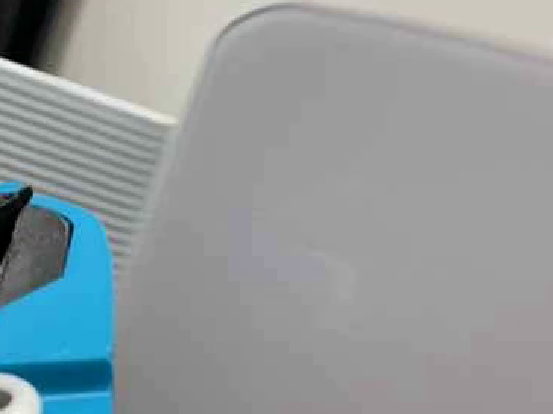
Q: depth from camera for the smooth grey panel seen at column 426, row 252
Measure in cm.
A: approximately 30.2 cm
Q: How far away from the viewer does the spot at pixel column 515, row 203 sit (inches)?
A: approximately 11.6 in
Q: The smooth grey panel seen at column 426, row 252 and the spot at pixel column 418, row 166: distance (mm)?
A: approximately 38 mm
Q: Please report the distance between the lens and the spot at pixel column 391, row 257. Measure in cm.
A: approximately 30.5 cm
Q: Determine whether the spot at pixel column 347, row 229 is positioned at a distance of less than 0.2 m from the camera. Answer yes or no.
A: no
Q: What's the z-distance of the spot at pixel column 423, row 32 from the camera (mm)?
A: approximately 310 mm
